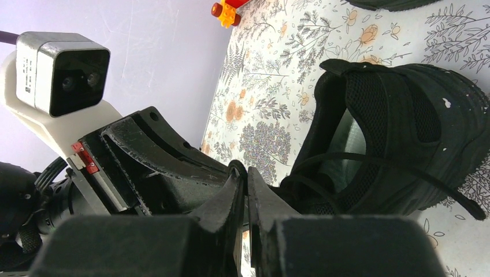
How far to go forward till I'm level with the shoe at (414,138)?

0.011 metres

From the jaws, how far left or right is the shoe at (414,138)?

right: 0.096 metres

